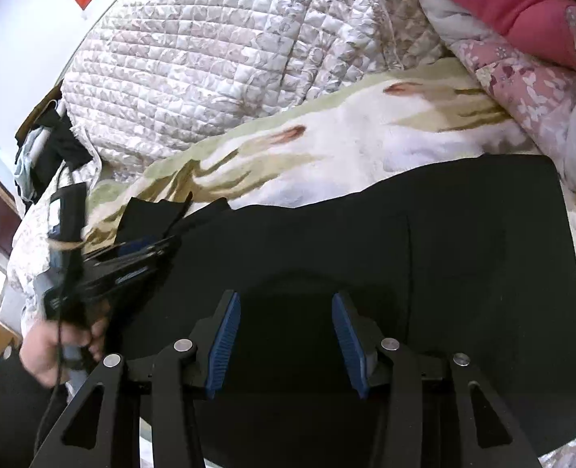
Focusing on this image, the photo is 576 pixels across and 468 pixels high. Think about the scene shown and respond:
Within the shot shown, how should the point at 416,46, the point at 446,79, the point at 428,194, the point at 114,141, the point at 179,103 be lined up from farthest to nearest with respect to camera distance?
the point at 114,141 > the point at 179,103 > the point at 416,46 > the point at 446,79 > the point at 428,194

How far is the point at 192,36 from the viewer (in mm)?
346

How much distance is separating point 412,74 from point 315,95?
176 mm

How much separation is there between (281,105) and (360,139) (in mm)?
244

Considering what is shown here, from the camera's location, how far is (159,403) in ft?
0.162

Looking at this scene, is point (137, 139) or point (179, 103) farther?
point (137, 139)

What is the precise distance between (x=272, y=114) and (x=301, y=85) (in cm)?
8.2

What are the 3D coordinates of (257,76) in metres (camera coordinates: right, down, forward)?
(-0.052, -0.277, 0.372)

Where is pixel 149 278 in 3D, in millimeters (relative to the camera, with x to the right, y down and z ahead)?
(-148, 47, 234)

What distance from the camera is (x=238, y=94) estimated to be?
0.401 metres

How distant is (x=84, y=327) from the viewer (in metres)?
0.167

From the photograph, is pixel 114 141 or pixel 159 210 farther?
pixel 114 141

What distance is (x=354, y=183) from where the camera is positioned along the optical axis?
215 mm

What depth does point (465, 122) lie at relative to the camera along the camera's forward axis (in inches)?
7.61

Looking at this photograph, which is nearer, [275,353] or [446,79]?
[275,353]

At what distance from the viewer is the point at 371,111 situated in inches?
9.90

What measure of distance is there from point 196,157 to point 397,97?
34.9 centimetres

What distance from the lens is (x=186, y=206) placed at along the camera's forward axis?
0.329 meters

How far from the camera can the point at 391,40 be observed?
0.300m

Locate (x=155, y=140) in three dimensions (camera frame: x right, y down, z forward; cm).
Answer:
(-31.3, -22.1, 50.0)

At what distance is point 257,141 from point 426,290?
299 millimetres

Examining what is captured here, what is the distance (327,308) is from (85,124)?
763 mm

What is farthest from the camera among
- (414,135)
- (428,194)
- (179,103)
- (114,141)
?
(114,141)
